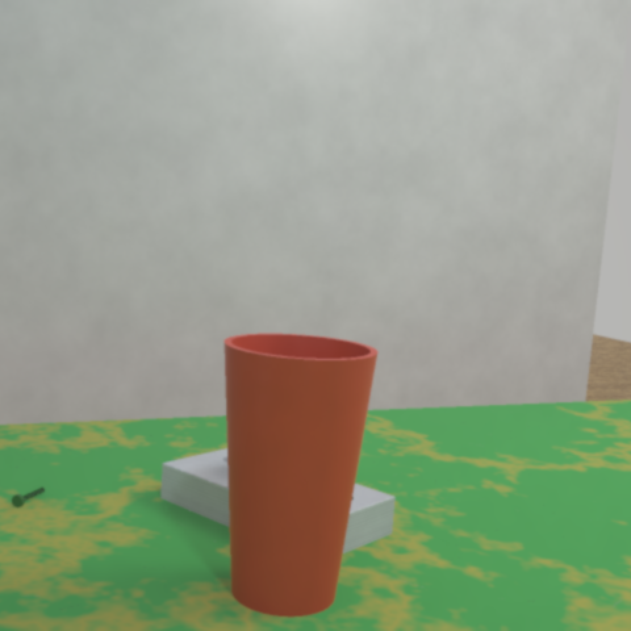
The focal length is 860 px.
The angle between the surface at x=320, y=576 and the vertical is 5 degrees.
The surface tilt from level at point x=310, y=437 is 85 degrees.
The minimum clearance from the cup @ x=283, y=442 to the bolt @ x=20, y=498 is 139mm.
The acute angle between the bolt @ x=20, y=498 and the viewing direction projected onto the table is 18 degrees.
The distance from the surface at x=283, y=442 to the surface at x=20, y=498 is 191mm.
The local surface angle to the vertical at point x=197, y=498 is 0 degrees.
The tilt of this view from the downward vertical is 83 degrees.
